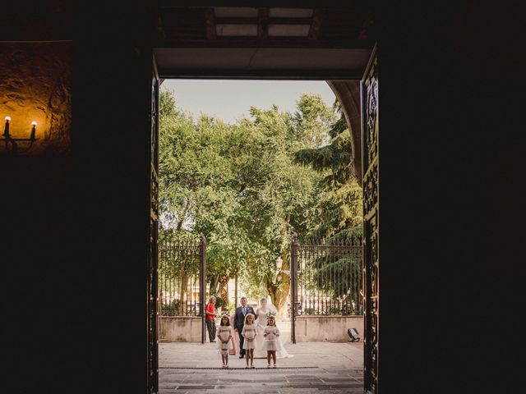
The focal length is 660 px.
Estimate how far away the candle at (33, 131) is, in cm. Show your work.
Edge pixels: (33, 121), (32, 141)
Real size: about 19.1 cm
Size in the image = sqrt((33 - 32)^2 + (141 - 121)^2) = 20 px
Depth = focal length * real size / size in the image = 660 * 19.1 / 20 = 630.3 cm
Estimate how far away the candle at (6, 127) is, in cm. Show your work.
Edge pixels: (6, 116), (6, 139)
Real size: about 21.1 cm
Size in the image = 139 - 116 = 23 px
Depth = focal length * real size / size in the image = 660 * 21.1 / 23 = 605.5 cm
